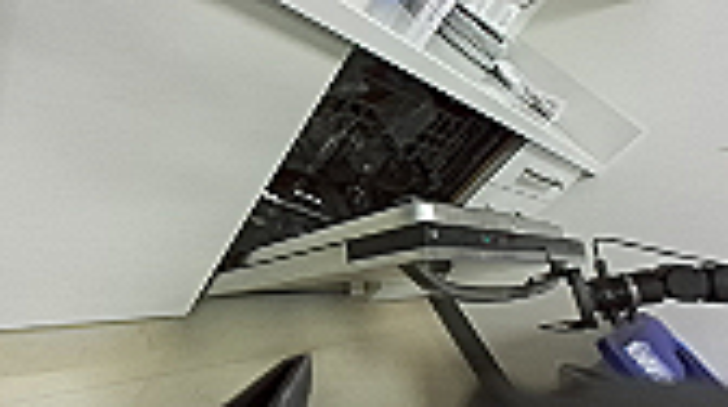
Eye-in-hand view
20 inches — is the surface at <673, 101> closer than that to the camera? nope
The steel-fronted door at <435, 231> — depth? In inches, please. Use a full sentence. The steel-fronted door at <435, 231> is at a depth of 20.3 inches.
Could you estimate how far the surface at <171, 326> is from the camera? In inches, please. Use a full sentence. The range from the camera to the surface at <171, 326> is 39.9 inches.
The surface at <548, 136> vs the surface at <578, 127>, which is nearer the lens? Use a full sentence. Depth-wise, of the surface at <548, 136> and the surface at <578, 127>, the nearer is the surface at <548, 136>.
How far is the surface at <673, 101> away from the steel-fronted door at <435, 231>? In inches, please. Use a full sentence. Taking depth into account, the surface at <673, 101> and the steel-fronted door at <435, 231> are 47.5 inches apart.
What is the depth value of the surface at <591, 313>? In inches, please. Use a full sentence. The image puts the surface at <591, 313> at a depth of 28.5 inches.
